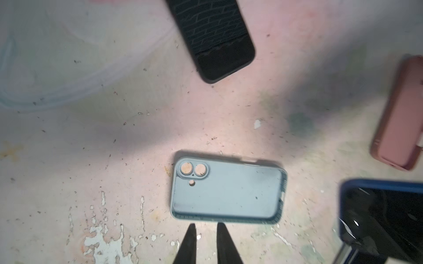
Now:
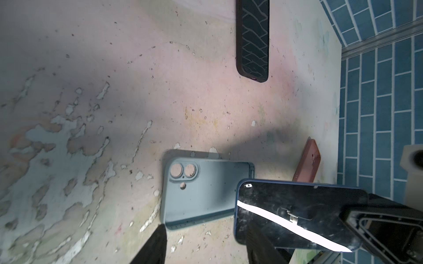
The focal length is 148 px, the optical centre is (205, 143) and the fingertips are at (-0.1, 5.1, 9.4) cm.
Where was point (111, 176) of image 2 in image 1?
[136, 246]
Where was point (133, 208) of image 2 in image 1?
[160, 259]
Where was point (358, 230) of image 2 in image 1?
out of view
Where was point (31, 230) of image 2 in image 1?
out of view
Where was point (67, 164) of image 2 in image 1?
[109, 249]
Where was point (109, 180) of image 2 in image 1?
[136, 248]
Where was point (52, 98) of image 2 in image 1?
[83, 219]
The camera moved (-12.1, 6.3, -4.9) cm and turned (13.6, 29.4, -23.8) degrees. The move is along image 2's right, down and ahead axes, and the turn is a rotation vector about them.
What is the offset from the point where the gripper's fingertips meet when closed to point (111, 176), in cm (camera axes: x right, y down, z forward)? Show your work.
In image 1: (136, 246)
Lens distortion: small
Without the rotation = (136, 246) rotated by (-13.6, -29.4, 23.8) degrees = (-182, 327)
Disparity in x = -182 - 111 = -293 px
Pixels from centre = -182 - 205 = -387 px
Depth = (focal length * move right - pixels from centre * move ahead) / disparity = (148 * (-12.1) - (-387) * (-4.9)) / (-293) = (-1790.8 - 1896.3) / (-293) = -3687.1 / (-293) = 12.6 cm
Right of the camera ≈ -8.0 cm
Down from the camera ≈ 2.6 cm
Offset = (right, down, depth) - fingertips = (-8.0, 2.6, 12.6) - (-0.1, 5.1, 9.4) = (-7.9, -2.5, 3.2) cm
If I closed now, would that point be between the fingertips? no
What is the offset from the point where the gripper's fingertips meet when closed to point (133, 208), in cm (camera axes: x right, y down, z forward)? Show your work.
In image 1: (160, 259)
Lens distortion: small
Without the rotation = (160, 259) rotated by (-13.6, -29.4, 23.8) degrees = (-117, 359)
Disparity in x = -117 - 133 = -250 px
Pixels from centre = -117 - 205 = -322 px
Depth = (focal length * move right - pixels from centre * move ahead) / disparity = (148 * (-12.1) - (-322) * (-4.9)) / (-250) = (-1790.8 - 1577.8) / (-250) = -3368.6 / (-250) = 13.5 cm
Right of the camera ≈ -6.6 cm
Down from the camera ≈ 5.5 cm
Offset = (right, down, depth) - fingertips = (-6.6, 5.5, 13.5) - (-0.1, 5.1, 9.4) = (-6.5, 0.4, 4.1) cm
If I closed now, would that point be between the fingertips? no
